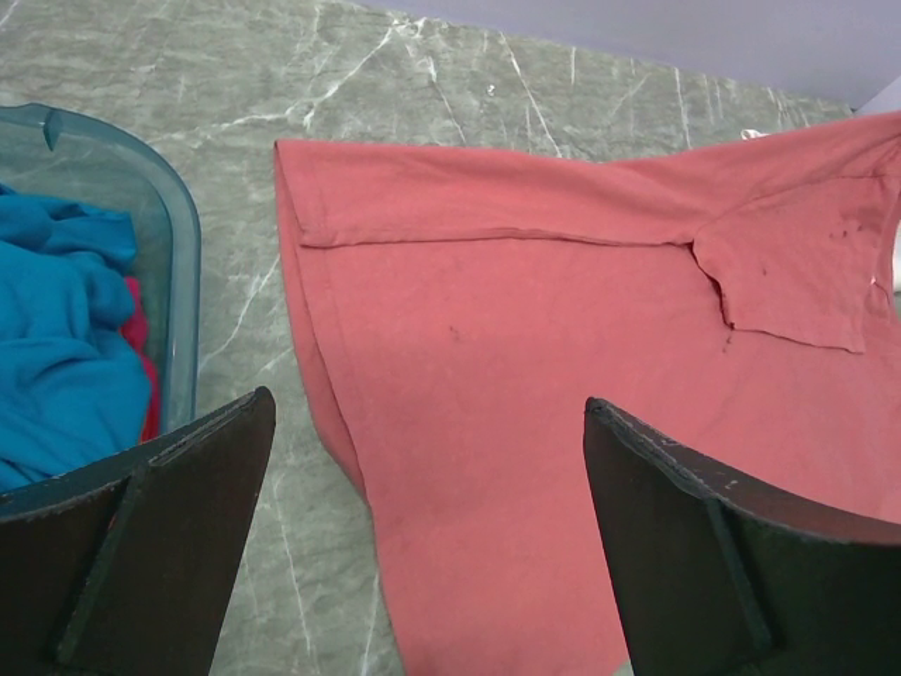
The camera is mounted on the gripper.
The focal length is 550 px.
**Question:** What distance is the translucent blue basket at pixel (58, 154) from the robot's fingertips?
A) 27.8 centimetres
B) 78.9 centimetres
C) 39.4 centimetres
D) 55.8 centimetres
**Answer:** A) 27.8 centimetres

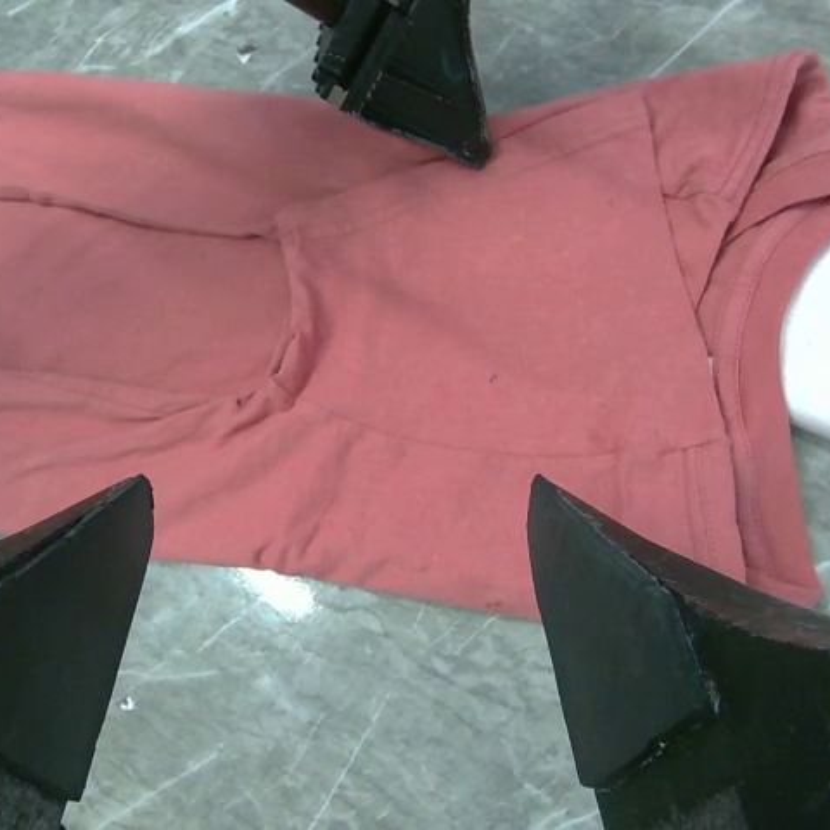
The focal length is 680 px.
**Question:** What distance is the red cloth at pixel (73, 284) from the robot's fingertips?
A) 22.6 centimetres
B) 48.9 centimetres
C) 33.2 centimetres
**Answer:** C) 33.2 centimetres

